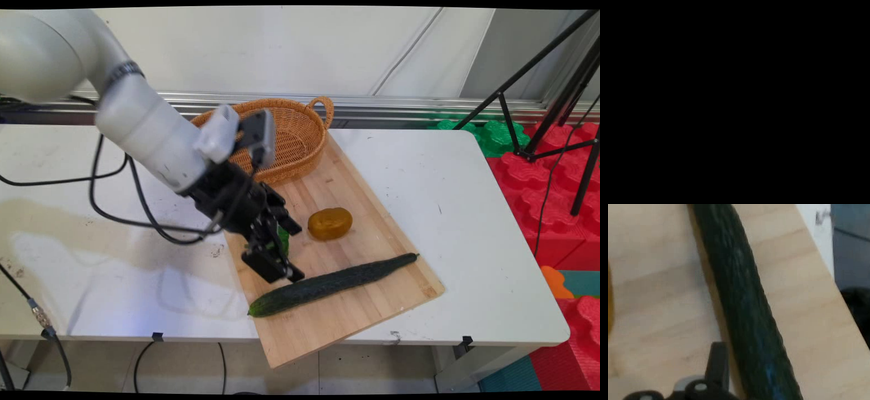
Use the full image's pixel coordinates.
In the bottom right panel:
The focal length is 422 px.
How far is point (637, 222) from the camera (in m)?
0.370
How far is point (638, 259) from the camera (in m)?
0.357
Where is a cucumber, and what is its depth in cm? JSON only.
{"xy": [741, 302], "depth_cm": 31.7}
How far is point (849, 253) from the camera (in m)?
1.039
